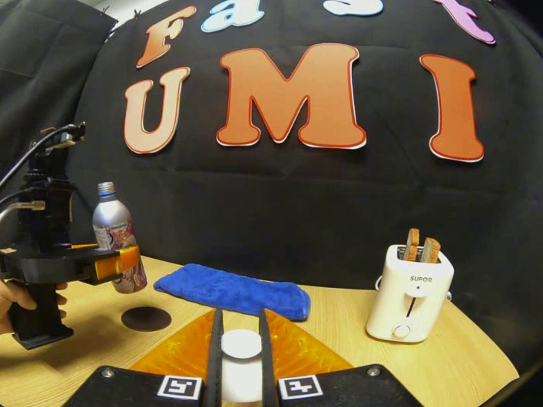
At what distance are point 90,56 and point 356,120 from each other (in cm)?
121.9

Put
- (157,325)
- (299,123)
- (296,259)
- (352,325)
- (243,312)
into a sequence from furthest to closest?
(296,259), (299,123), (243,312), (352,325), (157,325)

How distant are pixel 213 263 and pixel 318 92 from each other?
0.544m

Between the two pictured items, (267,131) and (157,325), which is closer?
(157,325)

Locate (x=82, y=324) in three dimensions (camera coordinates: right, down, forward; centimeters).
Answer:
(-31.4, 24.1, 27.6)

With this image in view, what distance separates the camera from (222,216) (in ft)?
1.966

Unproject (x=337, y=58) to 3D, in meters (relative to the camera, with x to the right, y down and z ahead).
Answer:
(0.164, -0.371, 0.455)

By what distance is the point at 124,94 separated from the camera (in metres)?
0.687

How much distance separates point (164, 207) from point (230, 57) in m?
0.516

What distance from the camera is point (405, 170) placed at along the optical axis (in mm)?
447

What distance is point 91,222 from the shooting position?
0.718 meters

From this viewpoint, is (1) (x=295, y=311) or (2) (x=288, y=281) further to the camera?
(2) (x=288, y=281)

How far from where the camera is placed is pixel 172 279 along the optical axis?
0.514 metres

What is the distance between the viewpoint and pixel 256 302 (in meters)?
0.448

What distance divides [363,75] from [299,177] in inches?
11.95

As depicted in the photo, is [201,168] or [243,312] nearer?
[243,312]

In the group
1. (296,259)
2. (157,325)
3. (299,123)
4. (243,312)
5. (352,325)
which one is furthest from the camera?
(296,259)

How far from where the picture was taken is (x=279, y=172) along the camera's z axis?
0.541m

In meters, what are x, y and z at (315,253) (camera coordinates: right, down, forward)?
(0.103, 0.128, 0.548)

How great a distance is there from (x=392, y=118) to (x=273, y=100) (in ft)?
0.885

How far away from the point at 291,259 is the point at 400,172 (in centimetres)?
33.2

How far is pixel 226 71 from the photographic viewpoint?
55.5 centimetres

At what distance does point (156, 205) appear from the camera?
2.146 feet
